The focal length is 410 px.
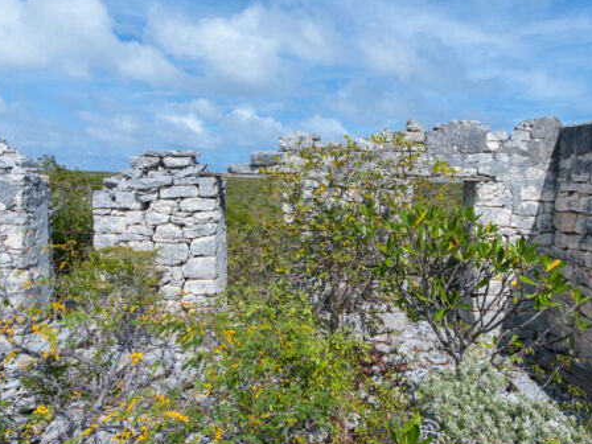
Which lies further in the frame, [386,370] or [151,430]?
[386,370]

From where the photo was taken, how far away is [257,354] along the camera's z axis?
335cm

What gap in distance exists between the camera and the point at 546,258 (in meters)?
3.27

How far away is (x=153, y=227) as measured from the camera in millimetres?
5540

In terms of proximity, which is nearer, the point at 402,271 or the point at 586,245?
the point at 402,271

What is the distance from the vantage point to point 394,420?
3.22m

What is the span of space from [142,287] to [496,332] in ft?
15.4

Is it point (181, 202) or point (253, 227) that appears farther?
point (253, 227)

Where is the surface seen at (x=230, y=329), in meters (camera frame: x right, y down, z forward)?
(-0.52, 0.86, 3.38)

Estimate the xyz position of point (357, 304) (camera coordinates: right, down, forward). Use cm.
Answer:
(83, 111, 555)

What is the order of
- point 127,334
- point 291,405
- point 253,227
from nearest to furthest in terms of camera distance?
point 291,405, point 127,334, point 253,227

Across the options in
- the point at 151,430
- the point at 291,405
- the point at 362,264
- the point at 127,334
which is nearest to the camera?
the point at 151,430

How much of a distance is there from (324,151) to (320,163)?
16 centimetres

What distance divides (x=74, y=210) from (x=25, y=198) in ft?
6.13

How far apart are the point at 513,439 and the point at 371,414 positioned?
3.43 feet

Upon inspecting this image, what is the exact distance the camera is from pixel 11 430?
3.18m

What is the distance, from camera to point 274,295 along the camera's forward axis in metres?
4.94

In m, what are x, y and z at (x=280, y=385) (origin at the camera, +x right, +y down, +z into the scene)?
(-0.12, 1.37, 3.52)

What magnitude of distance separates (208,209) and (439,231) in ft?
10.1

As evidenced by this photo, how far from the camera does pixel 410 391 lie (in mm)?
3942

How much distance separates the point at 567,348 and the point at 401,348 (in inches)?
89.8

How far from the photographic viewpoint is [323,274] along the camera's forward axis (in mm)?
5141

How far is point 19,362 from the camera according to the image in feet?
14.7
